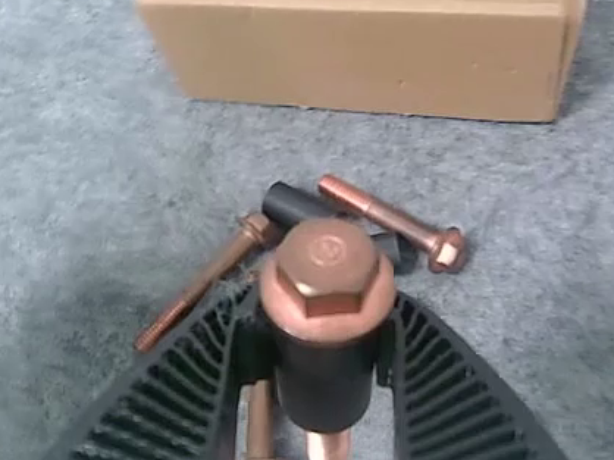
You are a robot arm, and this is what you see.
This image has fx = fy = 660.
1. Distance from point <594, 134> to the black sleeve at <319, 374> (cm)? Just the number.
21.7
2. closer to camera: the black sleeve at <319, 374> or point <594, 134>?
black sleeve at <319, 374>
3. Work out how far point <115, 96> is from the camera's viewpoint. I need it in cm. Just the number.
36.1
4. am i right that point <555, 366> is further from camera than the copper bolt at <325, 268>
Yep.
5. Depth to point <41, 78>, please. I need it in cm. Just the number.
37.9
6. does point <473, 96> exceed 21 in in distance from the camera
Nope.
